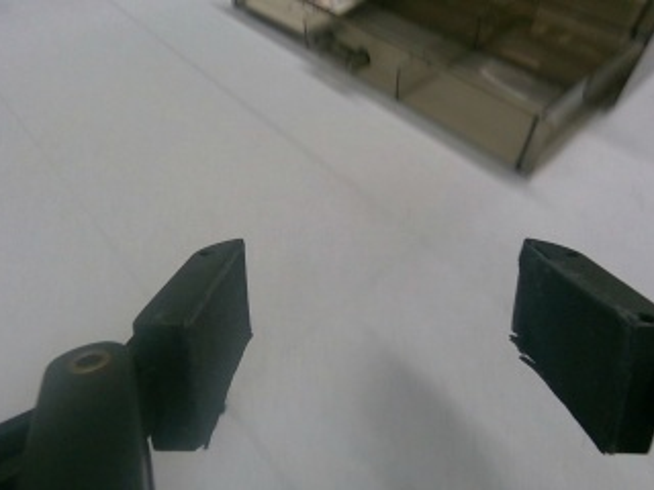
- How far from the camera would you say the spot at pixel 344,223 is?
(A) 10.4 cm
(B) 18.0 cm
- (B)
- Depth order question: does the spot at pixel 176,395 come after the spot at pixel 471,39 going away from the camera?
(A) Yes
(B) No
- (B)
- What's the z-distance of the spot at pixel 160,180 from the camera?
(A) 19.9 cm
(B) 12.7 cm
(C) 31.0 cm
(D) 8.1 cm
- (A)
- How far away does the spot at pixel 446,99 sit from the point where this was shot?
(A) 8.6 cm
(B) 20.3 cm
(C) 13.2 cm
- (B)
